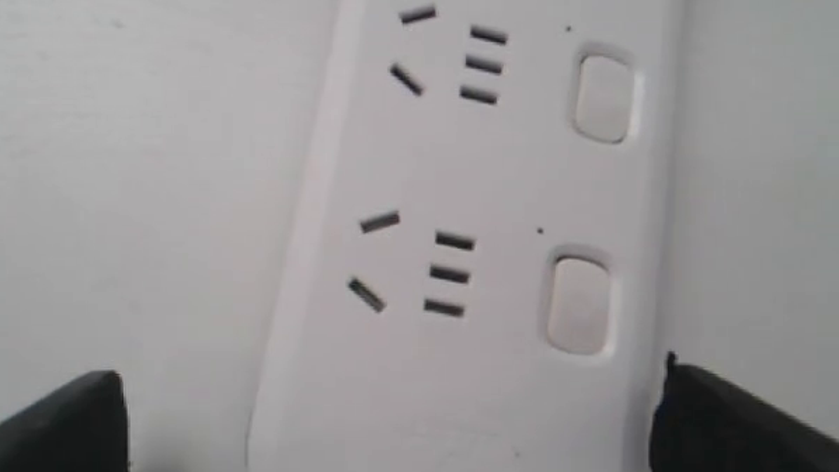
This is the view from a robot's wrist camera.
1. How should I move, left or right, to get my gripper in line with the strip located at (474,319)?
right
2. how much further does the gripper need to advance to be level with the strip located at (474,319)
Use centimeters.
1.4 centimeters
